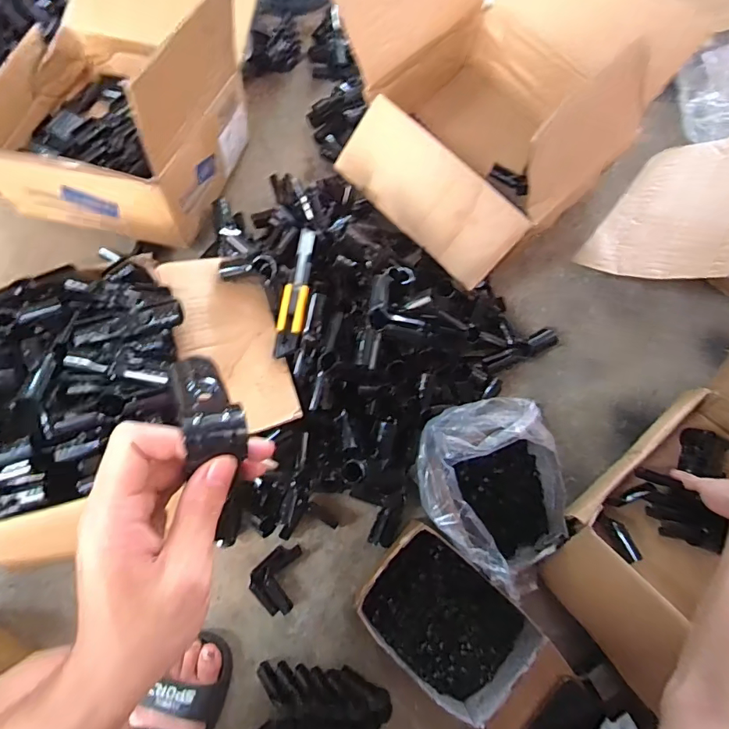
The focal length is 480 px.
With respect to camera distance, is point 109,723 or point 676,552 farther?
point 676,552

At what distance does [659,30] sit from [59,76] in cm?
96.6

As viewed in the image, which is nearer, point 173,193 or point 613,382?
point 173,193

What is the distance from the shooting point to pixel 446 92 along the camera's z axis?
0.931m

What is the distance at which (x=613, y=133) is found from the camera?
70.9 centimetres

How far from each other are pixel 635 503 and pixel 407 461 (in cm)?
31.1

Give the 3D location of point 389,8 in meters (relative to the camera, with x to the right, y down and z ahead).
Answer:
(0.037, -0.519, 0.691)

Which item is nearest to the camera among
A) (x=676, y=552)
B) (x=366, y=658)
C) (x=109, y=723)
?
(x=109, y=723)

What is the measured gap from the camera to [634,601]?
21.45 inches

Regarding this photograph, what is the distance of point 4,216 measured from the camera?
81.0 cm

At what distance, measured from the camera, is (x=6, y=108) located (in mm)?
732

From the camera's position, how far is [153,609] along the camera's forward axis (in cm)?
22.0

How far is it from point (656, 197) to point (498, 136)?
304 millimetres

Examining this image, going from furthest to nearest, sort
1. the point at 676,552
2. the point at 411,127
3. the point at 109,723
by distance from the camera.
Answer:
the point at 411,127, the point at 676,552, the point at 109,723

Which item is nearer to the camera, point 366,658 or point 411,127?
point 366,658

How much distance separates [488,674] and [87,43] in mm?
1142

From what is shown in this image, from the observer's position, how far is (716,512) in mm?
538

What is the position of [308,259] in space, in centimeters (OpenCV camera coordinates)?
(-7.9, -14.9, 67.4)

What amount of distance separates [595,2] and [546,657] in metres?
0.999

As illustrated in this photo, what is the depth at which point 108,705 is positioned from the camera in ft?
0.725

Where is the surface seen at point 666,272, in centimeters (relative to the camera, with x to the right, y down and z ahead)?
(46.0, -14.1, 72.4)

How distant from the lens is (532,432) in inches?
25.10

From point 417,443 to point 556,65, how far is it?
0.708 meters
